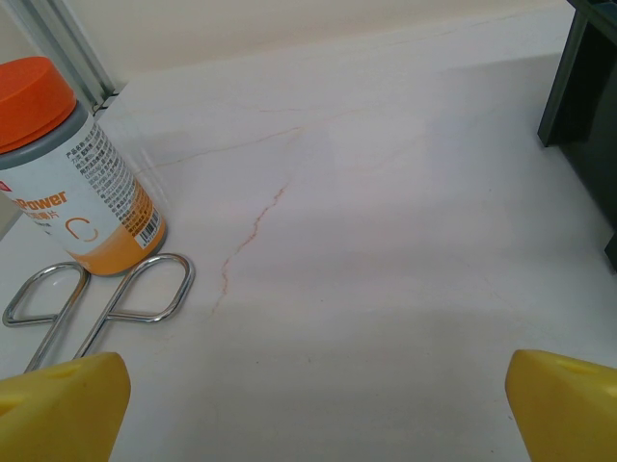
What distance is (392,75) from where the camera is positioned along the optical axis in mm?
317

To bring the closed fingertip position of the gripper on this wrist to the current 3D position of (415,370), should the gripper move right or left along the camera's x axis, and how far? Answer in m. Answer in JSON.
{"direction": "right", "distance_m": 0.042}

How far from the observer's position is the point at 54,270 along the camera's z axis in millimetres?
233

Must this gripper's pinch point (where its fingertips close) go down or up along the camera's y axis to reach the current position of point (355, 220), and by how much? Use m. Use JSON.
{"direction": "up", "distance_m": 0.040}

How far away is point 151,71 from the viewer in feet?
1.437

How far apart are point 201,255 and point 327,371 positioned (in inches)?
4.09

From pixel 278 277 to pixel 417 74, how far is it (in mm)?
216

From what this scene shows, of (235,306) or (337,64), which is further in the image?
(337,64)

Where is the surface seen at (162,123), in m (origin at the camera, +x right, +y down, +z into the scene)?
(-0.134, -0.097, 0.344)

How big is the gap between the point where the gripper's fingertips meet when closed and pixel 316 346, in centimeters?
7.9

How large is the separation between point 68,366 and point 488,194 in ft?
0.671

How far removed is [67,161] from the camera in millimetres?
174

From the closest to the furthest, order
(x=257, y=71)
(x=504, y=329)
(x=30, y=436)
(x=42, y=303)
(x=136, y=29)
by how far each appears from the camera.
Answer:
(x=30, y=436)
(x=504, y=329)
(x=42, y=303)
(x=257, y=71)
(x=136, y=29)

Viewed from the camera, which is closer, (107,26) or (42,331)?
(42,331)

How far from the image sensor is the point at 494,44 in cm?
31.9

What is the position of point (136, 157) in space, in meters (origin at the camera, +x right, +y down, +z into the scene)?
(-0.144, -0.061, 0.314)

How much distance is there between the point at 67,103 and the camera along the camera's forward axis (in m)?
0.169

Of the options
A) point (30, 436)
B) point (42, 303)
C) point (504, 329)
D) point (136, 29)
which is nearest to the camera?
point (30, 436)

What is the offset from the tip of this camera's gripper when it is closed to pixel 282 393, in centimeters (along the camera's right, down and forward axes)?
(-1.3, 3.4, 6.5)

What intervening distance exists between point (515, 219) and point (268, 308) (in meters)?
0.134

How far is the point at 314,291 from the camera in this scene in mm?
190

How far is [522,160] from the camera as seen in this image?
222mm

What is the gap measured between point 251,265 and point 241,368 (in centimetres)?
5.8

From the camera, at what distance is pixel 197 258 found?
22.2 cm

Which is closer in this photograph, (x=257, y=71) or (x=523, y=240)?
(x=523, y=240)

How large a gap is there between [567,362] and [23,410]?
0.354 feet

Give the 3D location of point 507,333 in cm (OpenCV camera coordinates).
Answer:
(8.3, 4.3, 15.7)
